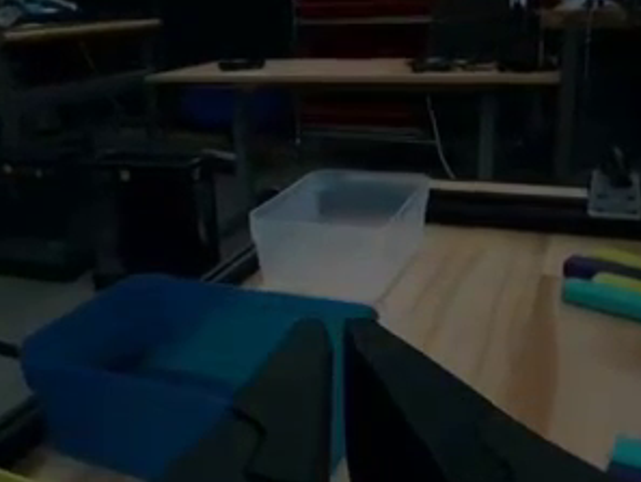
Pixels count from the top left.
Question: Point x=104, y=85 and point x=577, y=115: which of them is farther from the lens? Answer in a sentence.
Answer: Point x=104, y=85 is further.

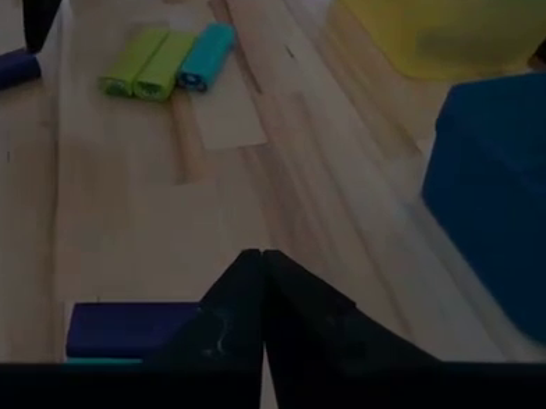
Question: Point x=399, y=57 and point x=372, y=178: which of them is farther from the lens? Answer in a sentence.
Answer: Point x=399, y=57 is further.

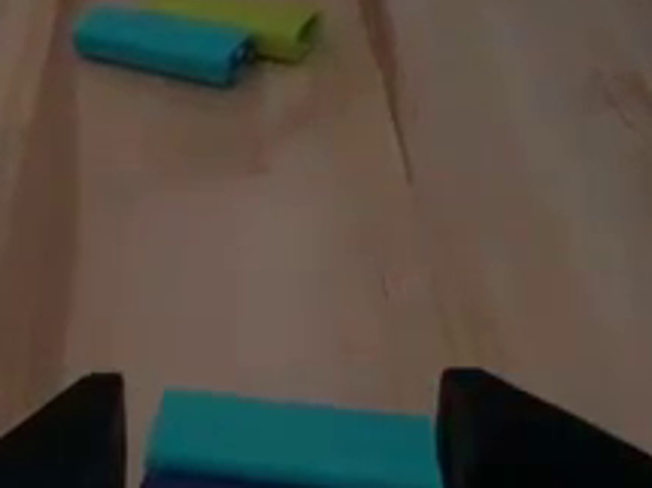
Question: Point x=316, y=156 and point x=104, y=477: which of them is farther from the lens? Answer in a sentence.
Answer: Point x=316, y=156 is further.

